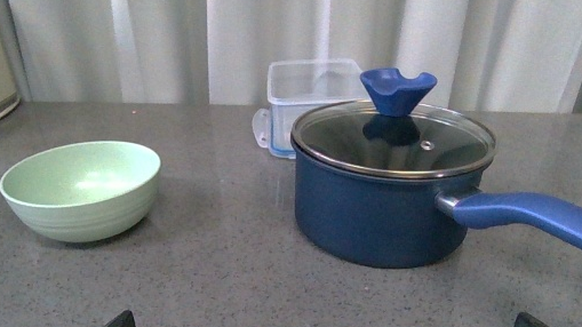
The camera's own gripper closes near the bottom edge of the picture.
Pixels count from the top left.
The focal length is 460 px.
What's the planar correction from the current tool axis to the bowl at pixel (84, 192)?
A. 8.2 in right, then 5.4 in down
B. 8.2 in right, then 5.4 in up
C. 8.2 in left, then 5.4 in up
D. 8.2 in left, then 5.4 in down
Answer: D
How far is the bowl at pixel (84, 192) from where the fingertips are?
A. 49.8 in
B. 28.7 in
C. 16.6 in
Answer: C
